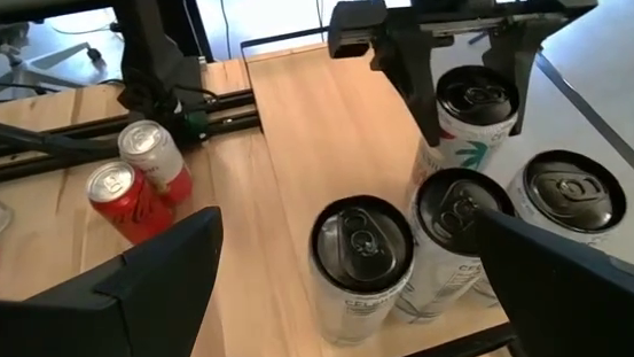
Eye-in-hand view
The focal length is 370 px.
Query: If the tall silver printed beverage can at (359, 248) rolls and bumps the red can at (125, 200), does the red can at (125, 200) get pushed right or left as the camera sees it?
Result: left
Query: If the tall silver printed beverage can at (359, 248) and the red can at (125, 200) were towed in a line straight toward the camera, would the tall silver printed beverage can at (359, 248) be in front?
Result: yes
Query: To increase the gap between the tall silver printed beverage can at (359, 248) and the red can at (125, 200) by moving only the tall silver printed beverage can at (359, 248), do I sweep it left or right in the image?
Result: right
